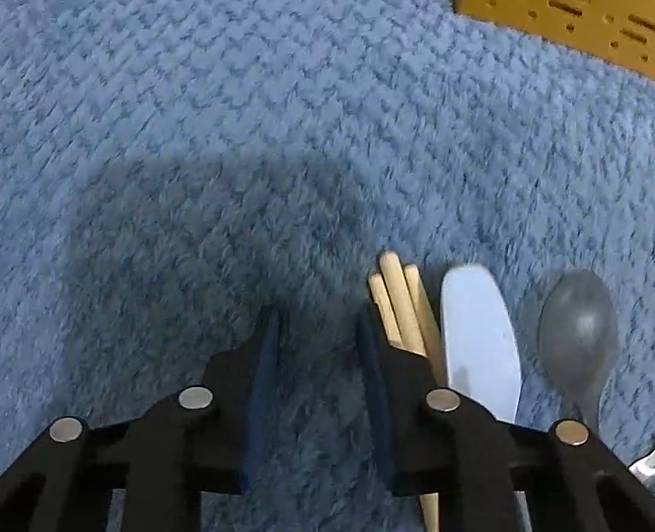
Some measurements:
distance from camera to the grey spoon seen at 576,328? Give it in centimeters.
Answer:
11.7 centimeters
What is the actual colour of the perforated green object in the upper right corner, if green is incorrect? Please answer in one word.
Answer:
Yellow
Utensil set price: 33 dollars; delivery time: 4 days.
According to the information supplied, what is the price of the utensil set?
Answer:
The price of the utensil set is 33 dollars.
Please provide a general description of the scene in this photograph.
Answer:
A black two-fingered gripper is positioned above a textured blue fabric surface. Several light wooden sticks, a smooth whitish utensil and a grey spoon lie on the right side, partly hidden by the gripper. Part of a yellow object with holes and slots is visible in the upper right corner.
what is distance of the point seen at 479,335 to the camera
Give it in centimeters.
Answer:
11.6 centimeters
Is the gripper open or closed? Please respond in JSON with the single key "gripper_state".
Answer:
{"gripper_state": "open"}
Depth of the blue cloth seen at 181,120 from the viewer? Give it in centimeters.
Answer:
15.0 centimeters
